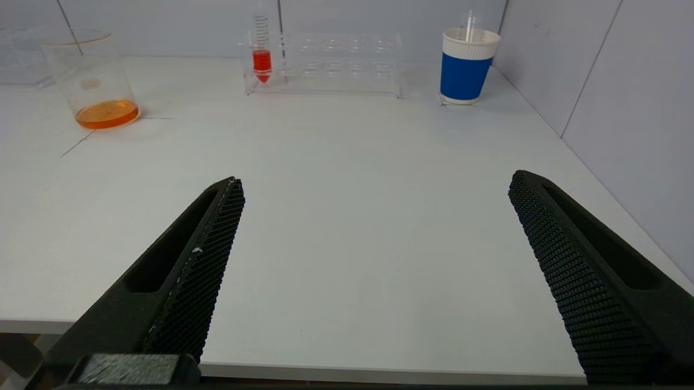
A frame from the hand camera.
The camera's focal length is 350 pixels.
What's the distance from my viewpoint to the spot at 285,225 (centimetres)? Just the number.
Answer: 31.2
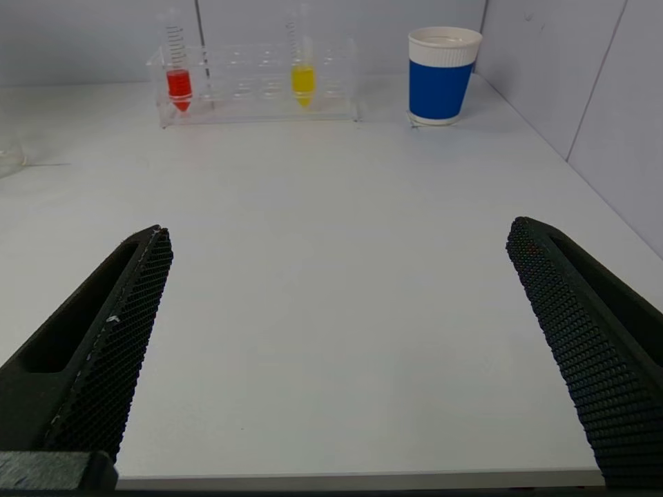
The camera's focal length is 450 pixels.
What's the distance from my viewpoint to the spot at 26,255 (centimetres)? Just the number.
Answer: 33.7
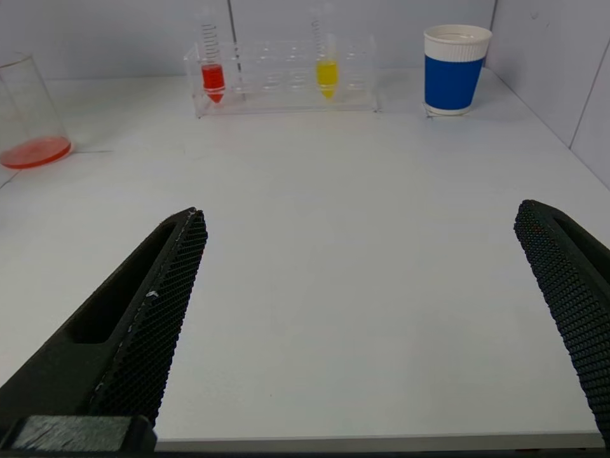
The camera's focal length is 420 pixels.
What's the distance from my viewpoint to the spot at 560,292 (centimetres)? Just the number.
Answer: 9.5
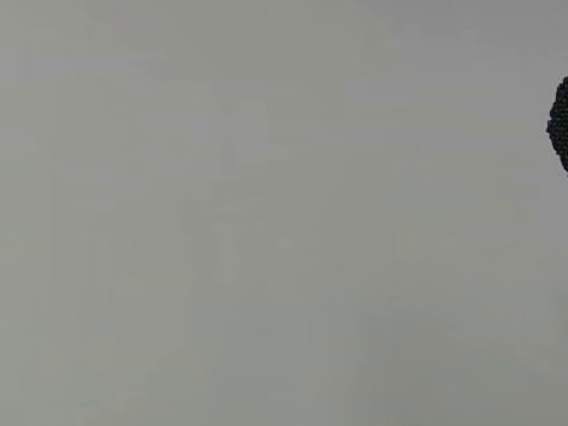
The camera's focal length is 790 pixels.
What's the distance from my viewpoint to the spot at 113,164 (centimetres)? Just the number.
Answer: 32.6
